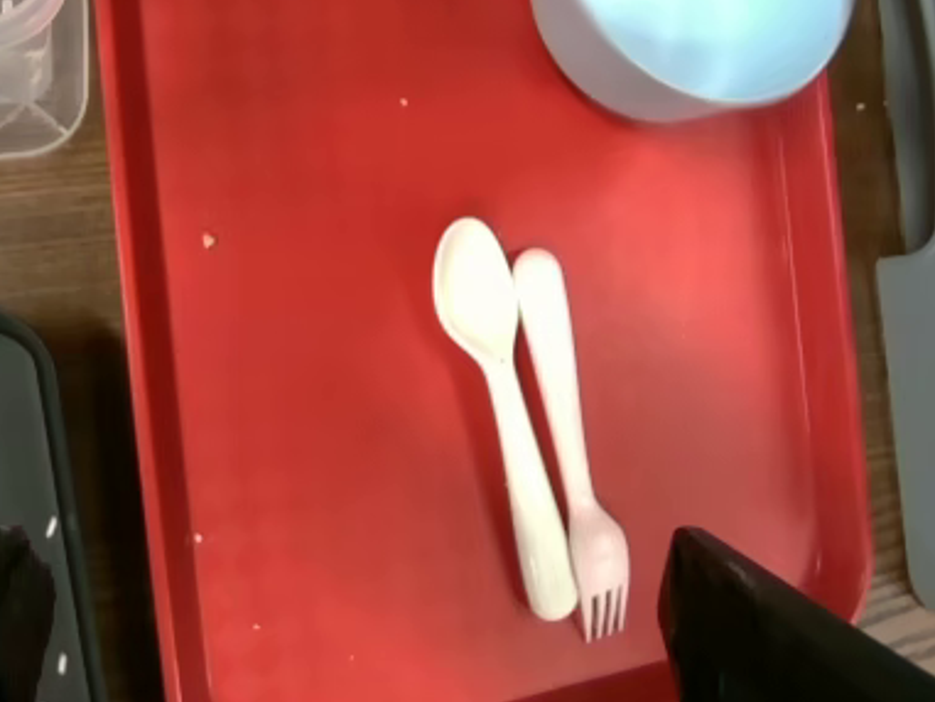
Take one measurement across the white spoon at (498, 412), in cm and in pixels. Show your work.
Physical size: about 15.6 cm
Opposite edges: (459, 219), (541, 616)
Apparent size = sqrt((541 - 459)^2 + (616 - 219)^2) = 405 px
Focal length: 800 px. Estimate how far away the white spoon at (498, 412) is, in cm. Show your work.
Depth = focal length * physical size / apparent size = 800 * 15.6 / 405 = 30.8 cm
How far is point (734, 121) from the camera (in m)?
0.345
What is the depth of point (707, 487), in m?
0.337
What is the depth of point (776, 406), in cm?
34.8
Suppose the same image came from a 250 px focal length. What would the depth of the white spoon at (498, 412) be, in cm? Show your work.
Depth = focal length * physical size / apparent size = 250 * 15.6 / 405 = 9.6 cm
